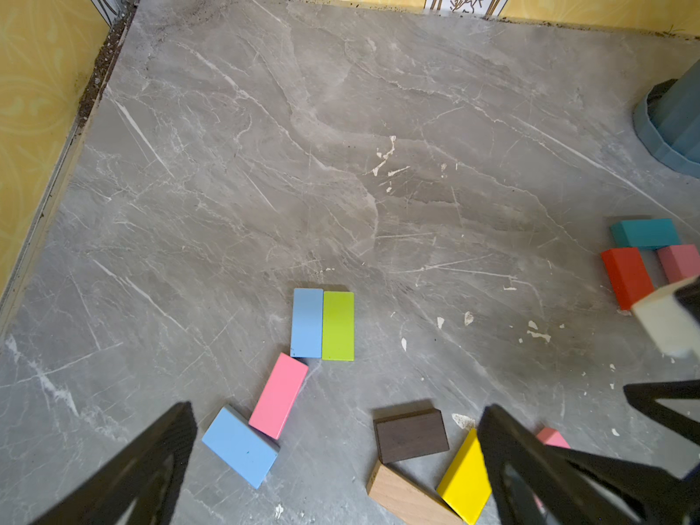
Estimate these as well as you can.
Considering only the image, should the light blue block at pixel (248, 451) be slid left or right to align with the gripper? right
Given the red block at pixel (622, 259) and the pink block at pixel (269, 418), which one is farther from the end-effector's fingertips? red block
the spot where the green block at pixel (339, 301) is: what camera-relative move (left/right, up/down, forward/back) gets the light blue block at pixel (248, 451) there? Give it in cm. right: 7.6, up: 11.0, forward: 4.2
